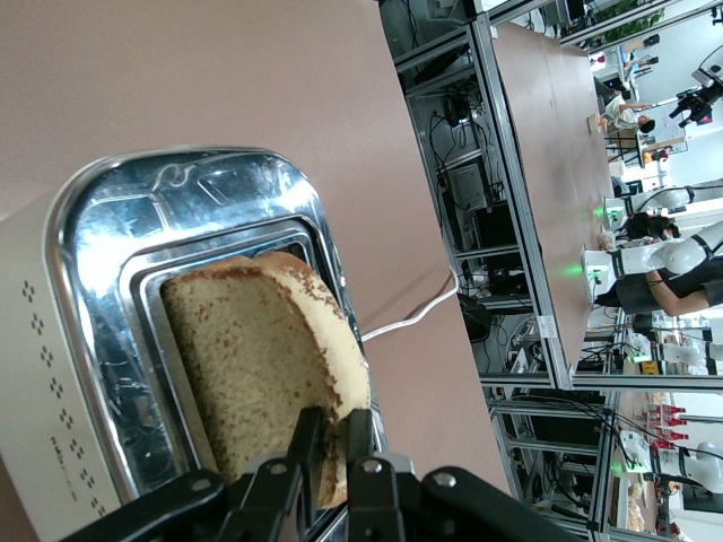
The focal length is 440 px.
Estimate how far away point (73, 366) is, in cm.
15.5
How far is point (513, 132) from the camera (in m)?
1.287
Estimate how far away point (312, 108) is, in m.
0.546
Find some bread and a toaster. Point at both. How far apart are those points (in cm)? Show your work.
Bread: pixel (267, 341), depth: about 16.5 cm
Toaster: pixel (102, 426), depth: about 15.6 cm
Difference across the image: about 6.5 cm
Depth difference = 16.5 - 15.6 = 0.9 cm
Straight-line distance = sqrt(difference across the image^2 + depth difference^2) = sqrt(6.5^2 + 0.9^2) = 6.6 cm
